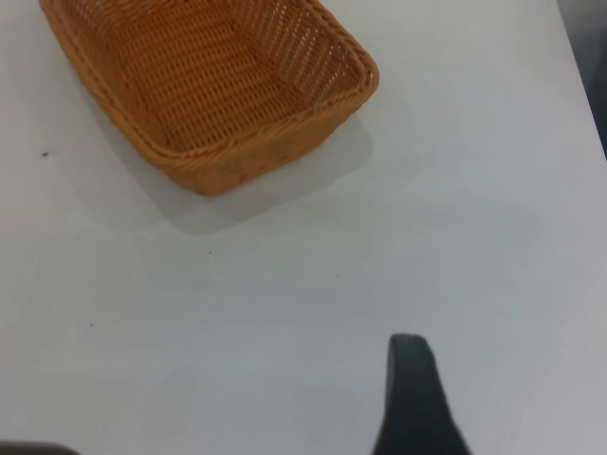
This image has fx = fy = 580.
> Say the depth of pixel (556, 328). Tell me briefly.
From the viewpoint of this photo, pixel (556, 328) is 44.7 cm away.
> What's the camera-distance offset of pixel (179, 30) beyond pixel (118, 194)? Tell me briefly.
Pixel (179, 30) is farther from the camera than pixel (118, 194) by 8.6 cm.
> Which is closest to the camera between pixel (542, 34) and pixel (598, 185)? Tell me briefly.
Looking at pixel (542, 34) and pixel (598, 185), the camera sits closer to pixel (598, 185).
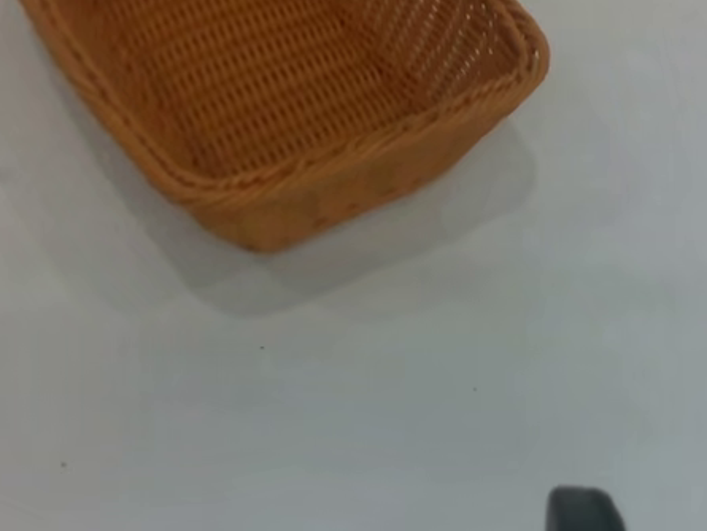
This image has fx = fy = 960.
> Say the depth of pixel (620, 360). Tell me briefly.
From the viewpoint of this photo, pixel (620, 360) is 46.4 cm away.
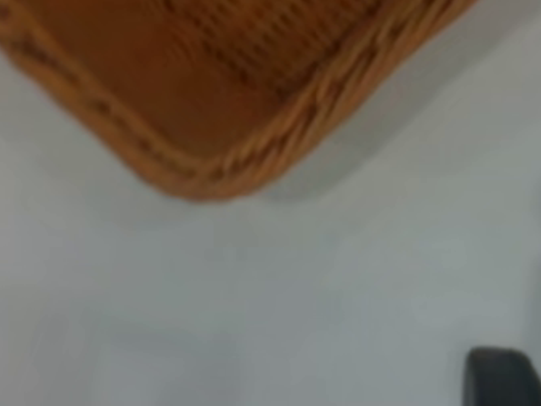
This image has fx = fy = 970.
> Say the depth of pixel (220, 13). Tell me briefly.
From the viewpoint of this photo, pixel (220, 13) is 38.2 cm away.
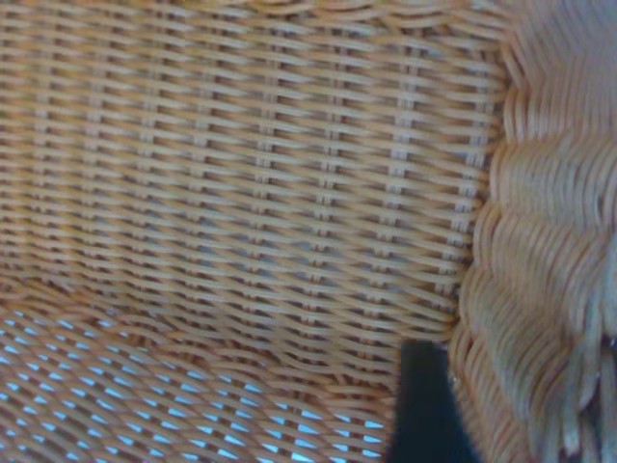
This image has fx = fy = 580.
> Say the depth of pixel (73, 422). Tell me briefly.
From the viewpoint of this photo, pixel (73, 422) is 19.9 cm away.
